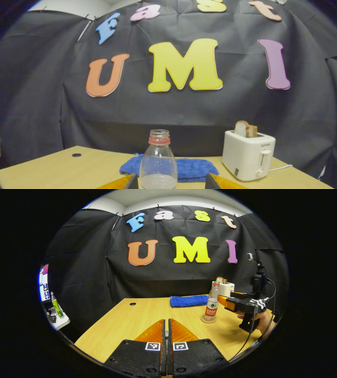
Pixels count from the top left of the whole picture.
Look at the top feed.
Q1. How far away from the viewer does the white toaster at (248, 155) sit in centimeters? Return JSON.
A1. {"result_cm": 30.2}

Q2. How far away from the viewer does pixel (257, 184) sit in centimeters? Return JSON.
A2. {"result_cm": 25.1}

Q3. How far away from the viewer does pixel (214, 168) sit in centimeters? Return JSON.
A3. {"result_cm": 38.2}

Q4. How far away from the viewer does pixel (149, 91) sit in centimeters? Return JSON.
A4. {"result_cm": 67.3}

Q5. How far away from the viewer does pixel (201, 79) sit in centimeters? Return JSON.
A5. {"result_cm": 60.6}

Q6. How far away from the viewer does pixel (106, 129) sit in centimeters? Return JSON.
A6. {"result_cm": 70.2}

